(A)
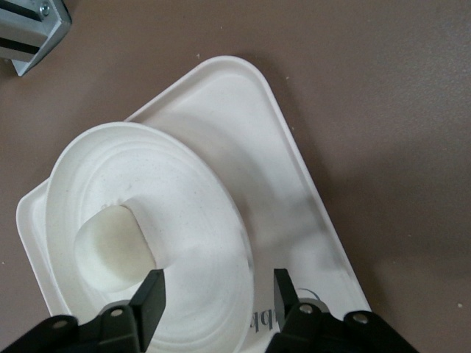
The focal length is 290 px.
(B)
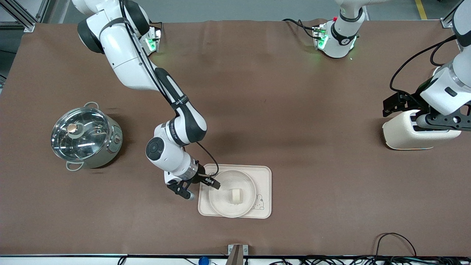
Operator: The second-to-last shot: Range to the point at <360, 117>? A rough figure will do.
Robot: approximately 16 centimeters
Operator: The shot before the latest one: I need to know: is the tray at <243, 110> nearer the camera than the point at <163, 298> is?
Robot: no
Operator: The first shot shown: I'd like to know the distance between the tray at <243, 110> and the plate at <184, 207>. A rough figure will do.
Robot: approximately 8 centimeters
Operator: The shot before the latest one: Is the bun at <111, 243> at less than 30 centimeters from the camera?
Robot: yes
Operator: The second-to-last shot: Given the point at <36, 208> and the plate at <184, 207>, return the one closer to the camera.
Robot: the plate at <184, 207>
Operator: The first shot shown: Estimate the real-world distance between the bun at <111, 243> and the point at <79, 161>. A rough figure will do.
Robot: approximately 8 centimeters
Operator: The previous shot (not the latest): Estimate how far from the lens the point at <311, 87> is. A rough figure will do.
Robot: approximately 17 centimeters
